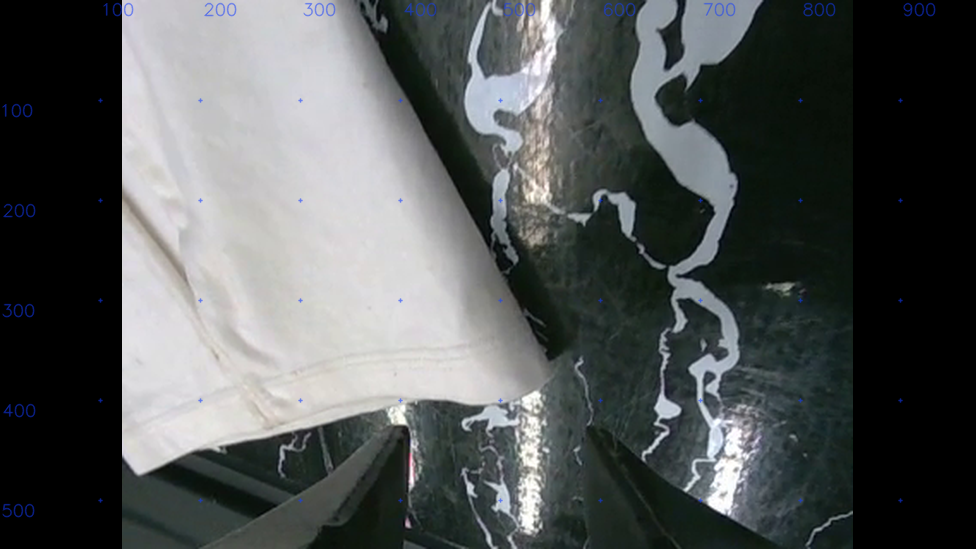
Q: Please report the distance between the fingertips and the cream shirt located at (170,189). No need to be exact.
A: About 14 cm
